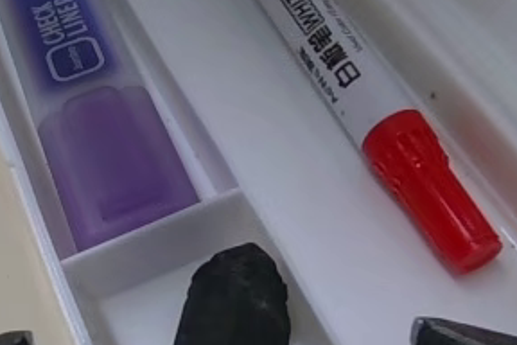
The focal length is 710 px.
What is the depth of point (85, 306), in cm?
13.9
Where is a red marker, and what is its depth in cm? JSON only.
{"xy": [372, 105], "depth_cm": 14.3}
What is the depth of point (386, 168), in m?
0.140
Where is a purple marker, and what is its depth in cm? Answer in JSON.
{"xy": [108, 150], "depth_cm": 14.3}
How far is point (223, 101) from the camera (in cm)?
16.3
